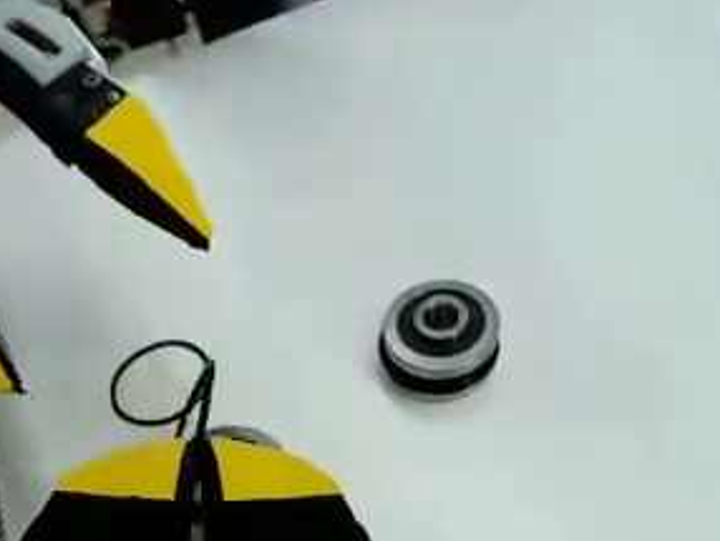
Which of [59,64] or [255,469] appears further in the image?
[59,64]

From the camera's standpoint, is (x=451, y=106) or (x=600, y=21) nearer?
(x=451, y=106)

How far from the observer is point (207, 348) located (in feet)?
0.693

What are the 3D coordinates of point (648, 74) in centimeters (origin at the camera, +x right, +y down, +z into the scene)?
(22.1, -12.4, 33.2)

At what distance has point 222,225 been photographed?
10.77 inches

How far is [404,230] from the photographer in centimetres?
25.0

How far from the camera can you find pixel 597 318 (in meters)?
0.196

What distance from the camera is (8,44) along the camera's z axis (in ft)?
0.418

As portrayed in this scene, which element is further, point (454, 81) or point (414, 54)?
point (414, 54)

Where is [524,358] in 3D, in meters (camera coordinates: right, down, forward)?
(0.062, 0.033, 0.189)

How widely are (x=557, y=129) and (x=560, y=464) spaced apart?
20.4cm

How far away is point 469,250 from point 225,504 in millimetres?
174

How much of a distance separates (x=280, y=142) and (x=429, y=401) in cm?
21.2

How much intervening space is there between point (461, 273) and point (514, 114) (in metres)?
0.142

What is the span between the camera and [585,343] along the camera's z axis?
0.189m

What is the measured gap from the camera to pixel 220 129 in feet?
1.187

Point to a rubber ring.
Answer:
[162,388]

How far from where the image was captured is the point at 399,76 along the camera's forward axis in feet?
1.249
